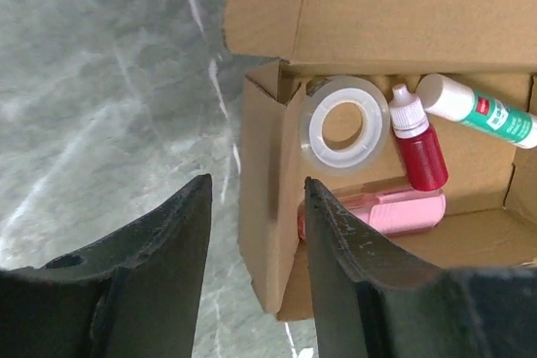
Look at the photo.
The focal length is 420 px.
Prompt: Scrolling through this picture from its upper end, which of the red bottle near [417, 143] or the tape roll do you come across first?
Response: the tape roll

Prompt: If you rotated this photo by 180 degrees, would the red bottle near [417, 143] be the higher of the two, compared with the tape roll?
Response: yes

